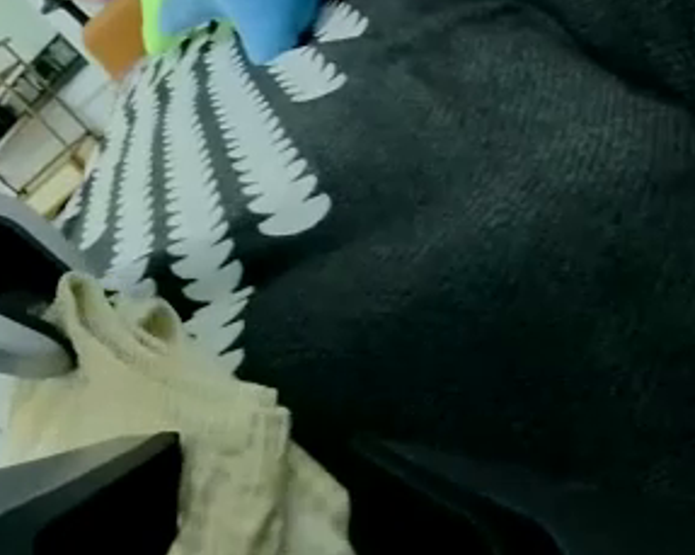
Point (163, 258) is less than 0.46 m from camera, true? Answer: yep
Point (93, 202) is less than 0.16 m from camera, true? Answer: nope
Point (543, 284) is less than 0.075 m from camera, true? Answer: nope
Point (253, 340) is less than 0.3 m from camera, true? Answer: yep
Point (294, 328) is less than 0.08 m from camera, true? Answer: nope
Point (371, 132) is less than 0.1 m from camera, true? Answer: nope
